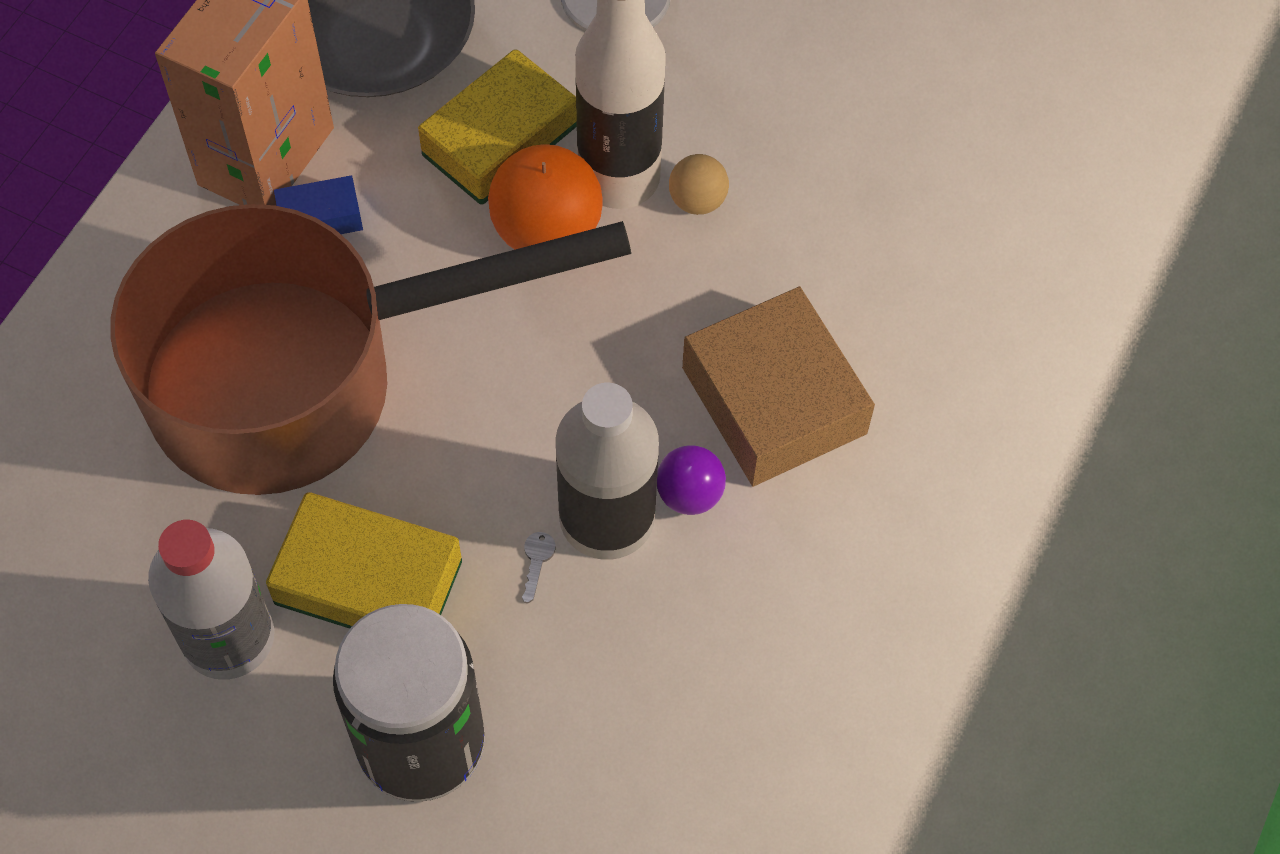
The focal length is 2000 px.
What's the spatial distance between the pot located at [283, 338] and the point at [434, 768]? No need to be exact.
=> Just about 35 centimeters.
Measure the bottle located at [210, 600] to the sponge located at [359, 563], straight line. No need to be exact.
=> Straight line: 12 centimeters.
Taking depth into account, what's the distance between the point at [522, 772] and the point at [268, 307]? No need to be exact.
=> It's about 38 centimeters.
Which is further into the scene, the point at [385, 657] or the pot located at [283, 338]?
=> The pot located at [283, 338] is the farther one.
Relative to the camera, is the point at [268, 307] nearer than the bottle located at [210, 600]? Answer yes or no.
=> No
